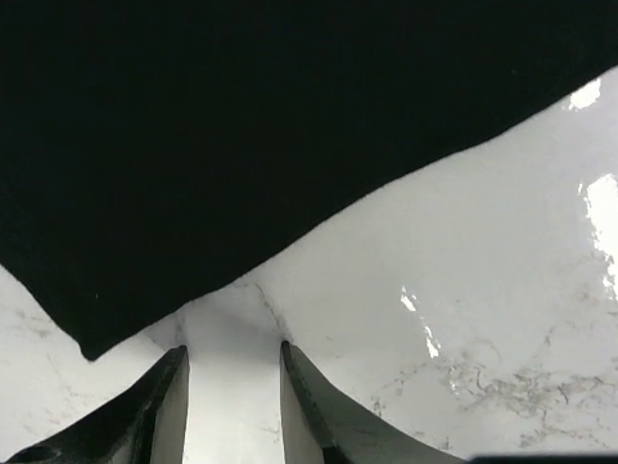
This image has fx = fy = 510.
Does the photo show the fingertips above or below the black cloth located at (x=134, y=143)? below
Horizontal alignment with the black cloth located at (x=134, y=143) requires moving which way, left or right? left
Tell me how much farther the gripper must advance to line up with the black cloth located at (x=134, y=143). approximately 14 mm
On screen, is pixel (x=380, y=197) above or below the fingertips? above
